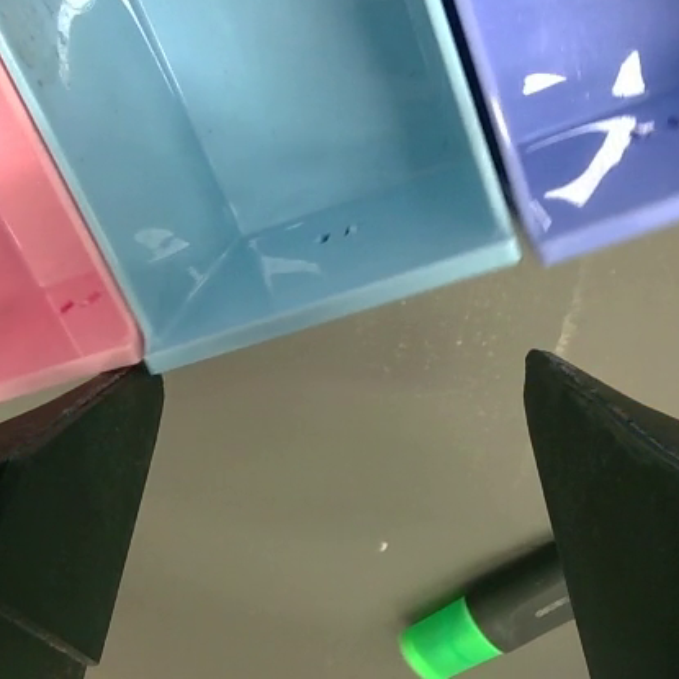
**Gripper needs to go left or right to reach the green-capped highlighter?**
From what I can see, right.

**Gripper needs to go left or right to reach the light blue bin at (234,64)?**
From what I can see, left.

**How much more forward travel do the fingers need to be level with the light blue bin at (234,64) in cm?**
Approximately 7.5 centimeters.

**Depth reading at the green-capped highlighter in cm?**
Approximately 22.4 centimeters.

